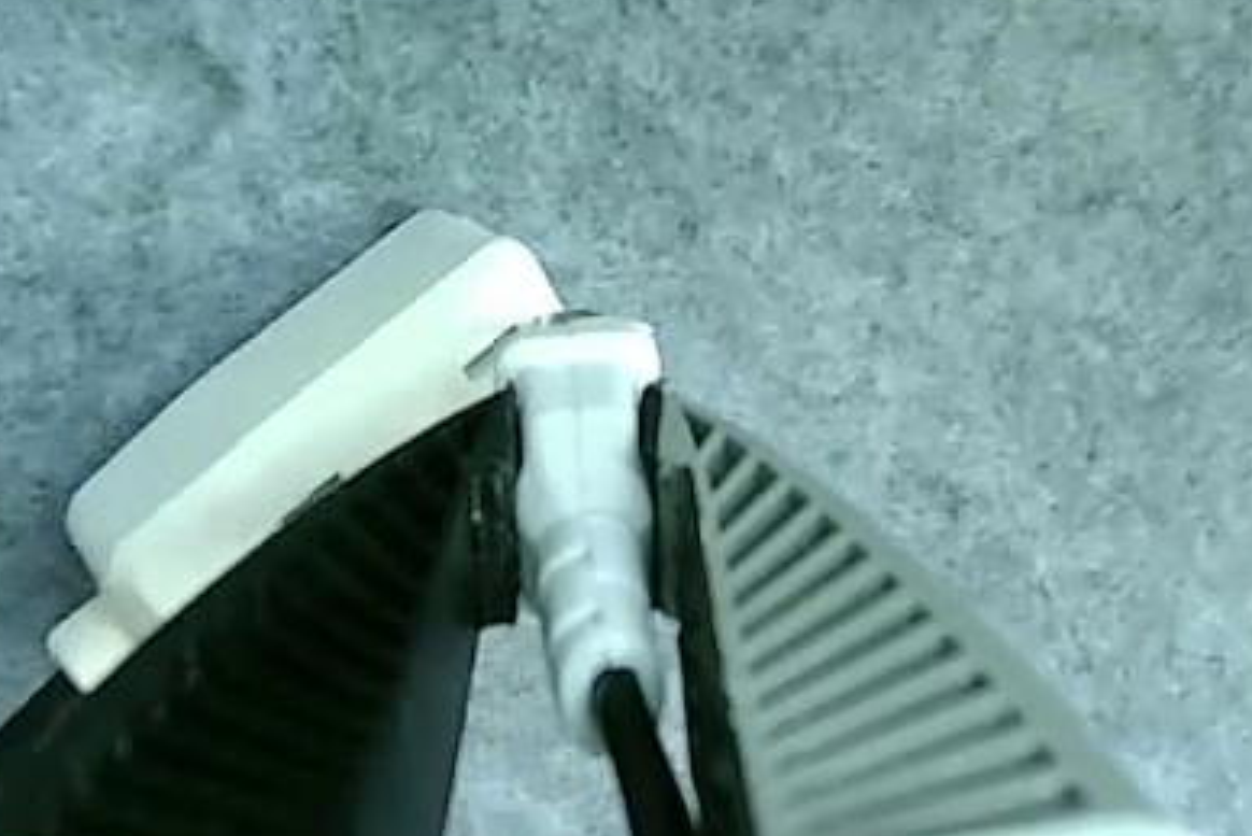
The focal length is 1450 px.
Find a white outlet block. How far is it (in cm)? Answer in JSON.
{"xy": [285, 434], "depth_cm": 13.3}
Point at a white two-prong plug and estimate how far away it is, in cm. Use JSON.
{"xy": [588, 530], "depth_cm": 12.1}
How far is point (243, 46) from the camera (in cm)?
13.5
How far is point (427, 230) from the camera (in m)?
0.14
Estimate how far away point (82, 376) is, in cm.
13.9
